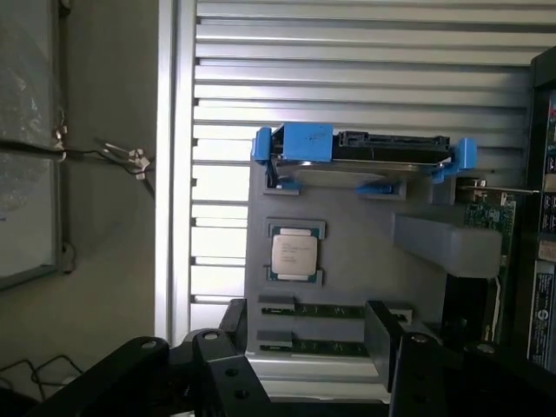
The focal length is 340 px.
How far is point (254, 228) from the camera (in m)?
0.338
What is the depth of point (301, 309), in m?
0.326
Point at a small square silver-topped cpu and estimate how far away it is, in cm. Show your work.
Position in the image: (294, 252)
Opposite edges: (272, 254), (316, 256)
Apparent size = √((316 - 272)² + (256 - 254)²) = 44 px
True size ≈ 4.2 cm
Depth = focal length × true size / apparent size = 340 × 4.2 / 44 = 32.5 cm
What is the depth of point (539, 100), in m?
0.313
